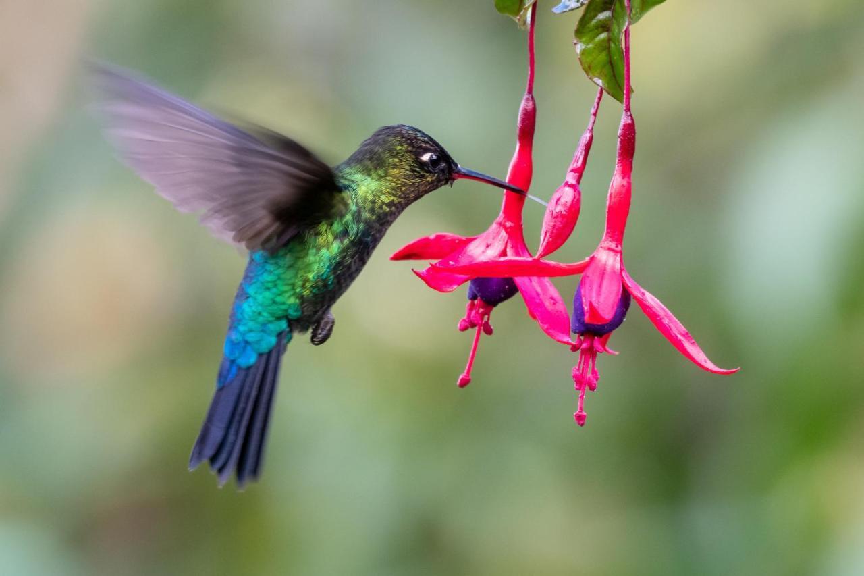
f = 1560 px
The true length of the fuchsia flower at column 497, row 246, not its pixel size, is 9.0 cm.
Side to side, the width of the fuchsia flower at column 497, row 246 is about 3.7 cm.
Seen from the camera, the fuchsia flower at column 497, row 246 lies at a depth of 36.0 cm.
